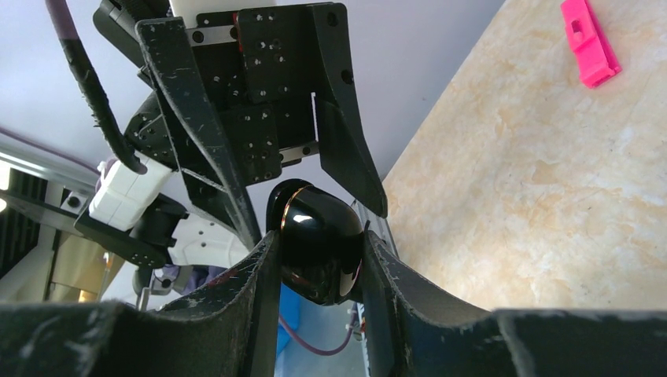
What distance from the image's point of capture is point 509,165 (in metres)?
0.42

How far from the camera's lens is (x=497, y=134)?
0.46 metres

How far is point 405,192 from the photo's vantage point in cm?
63.0

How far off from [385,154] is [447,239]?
1.146 ft

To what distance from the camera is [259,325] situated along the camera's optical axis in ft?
0.28

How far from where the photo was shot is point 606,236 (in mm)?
285

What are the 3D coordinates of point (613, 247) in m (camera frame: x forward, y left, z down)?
(0.277, -0.230, 0.046)

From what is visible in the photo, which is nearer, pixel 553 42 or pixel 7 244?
pixel 553 42

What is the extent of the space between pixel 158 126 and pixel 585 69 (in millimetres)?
422

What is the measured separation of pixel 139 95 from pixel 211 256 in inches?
15.70

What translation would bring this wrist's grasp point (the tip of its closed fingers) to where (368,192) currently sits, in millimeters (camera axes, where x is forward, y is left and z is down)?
(31, -22, -20)

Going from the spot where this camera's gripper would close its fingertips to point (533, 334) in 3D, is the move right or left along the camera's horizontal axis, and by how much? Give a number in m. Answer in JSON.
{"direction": "right", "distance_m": 0.023}

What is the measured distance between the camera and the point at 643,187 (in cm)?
27.3

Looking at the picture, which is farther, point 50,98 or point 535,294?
point 50,98

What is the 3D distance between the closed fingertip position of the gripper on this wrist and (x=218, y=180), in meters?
0.07

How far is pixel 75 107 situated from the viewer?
675 mm

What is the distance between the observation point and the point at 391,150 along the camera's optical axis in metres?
0.78

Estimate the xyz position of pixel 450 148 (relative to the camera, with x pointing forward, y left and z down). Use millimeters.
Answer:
(551, -189, -68)

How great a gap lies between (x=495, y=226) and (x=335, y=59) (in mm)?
308

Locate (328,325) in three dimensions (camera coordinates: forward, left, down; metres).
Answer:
(0.700, 0.011, 0.278)

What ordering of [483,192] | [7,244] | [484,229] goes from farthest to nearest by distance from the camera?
1. [7,244]
2. [483,192]
3. [484,229]

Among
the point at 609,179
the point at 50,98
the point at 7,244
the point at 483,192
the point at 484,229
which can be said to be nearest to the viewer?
the point at 609,179

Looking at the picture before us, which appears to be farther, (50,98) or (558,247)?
(50,98)

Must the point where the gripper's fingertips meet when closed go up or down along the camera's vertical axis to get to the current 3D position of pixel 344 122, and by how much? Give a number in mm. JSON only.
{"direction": "up", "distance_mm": 57}

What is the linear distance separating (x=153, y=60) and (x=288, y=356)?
2.656 ft

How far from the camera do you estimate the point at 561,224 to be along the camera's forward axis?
0.33 metres

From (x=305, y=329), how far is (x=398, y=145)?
0.48 metres
